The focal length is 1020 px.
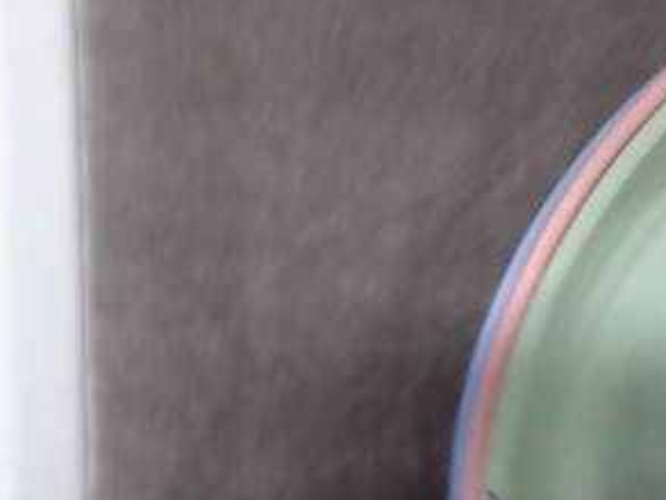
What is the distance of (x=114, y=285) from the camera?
0.649ft

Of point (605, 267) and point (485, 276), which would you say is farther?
point (485, 276)

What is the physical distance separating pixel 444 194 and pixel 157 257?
0.190 feet

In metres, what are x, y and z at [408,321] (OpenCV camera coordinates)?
(0.015, 0.014, 0.205)

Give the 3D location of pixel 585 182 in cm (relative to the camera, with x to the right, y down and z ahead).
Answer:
(4.4, -1.2, 17.8)

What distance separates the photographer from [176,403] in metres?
0.200

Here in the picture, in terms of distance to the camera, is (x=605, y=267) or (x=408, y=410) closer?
(x=605, y=267)

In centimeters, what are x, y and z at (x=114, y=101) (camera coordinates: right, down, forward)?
(-4.2, -2.8, 19.6)

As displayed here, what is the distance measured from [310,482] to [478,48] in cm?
9.3

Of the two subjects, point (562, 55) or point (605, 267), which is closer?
point (605, 267)

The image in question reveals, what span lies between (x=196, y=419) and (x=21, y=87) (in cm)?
7.2

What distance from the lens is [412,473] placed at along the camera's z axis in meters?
0.207

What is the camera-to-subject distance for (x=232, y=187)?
200mm

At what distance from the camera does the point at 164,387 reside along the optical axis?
0.200 m

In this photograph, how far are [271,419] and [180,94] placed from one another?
0.217 feet

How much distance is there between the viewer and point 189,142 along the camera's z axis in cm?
19.8

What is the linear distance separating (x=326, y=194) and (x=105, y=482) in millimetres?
71

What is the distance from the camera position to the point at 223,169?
0.199 metres

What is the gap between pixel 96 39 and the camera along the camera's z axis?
19.5cm

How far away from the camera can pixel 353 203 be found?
203mm
